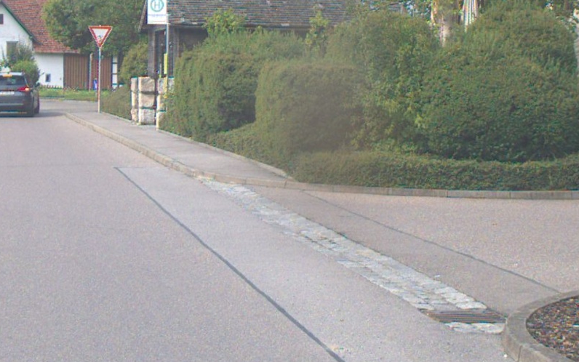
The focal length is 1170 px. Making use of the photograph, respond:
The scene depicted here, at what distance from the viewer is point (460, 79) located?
607 inches

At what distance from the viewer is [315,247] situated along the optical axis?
10862mm

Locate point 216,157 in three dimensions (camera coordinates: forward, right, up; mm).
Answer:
(20576, -1275, 397)

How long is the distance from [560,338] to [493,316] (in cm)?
117

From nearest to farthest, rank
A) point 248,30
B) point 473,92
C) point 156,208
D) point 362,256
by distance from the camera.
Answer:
point 362,256, point 156,208, point 473,92, point 248,30

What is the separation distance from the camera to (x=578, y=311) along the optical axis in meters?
7.57

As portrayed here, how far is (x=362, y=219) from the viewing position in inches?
504

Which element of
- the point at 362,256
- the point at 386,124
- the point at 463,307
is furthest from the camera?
the point at 386,124

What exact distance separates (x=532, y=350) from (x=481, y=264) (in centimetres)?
333

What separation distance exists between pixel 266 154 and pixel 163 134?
9436mm

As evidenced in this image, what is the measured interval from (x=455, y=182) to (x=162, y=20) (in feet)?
46.9

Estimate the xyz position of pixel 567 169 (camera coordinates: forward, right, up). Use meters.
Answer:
(15.43, 3.56, 0.16)

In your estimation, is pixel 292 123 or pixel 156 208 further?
pixel 292 123

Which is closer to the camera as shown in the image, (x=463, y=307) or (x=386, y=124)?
(x=463, y=307)

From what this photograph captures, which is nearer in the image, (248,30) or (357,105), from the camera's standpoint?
(357,105)

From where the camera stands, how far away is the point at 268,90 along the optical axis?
17.9 m

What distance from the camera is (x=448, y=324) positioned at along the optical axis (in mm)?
7604

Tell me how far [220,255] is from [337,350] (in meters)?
3.74

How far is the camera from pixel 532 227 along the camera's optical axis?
40.3ft

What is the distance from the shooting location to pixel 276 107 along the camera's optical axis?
17144mm

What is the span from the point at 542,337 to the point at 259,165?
39.7 ft

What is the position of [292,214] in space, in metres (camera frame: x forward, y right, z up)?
(13.51, 0.03, -0.37)

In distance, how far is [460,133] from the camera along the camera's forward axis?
50.8ft
